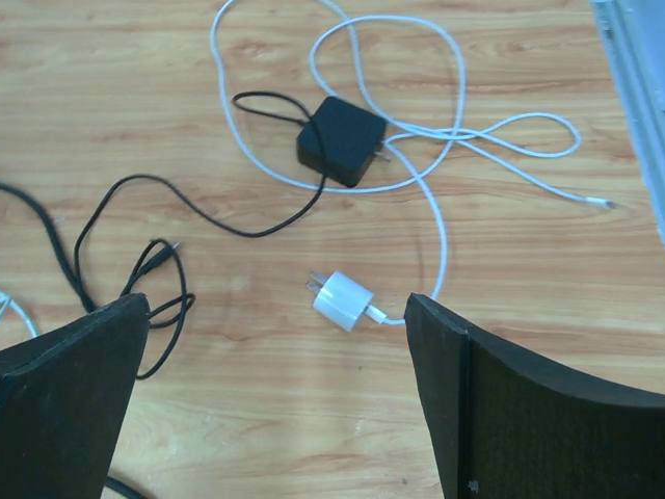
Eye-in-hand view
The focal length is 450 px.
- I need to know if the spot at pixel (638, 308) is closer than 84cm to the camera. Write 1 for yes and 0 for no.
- 1
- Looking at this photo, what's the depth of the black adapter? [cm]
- 38.9cm
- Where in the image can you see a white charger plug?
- (341, 299)
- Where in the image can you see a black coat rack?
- This photo doesn't show any black coat rack.
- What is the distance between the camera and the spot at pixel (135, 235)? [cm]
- 38.0cm
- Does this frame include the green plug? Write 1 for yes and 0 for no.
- 0
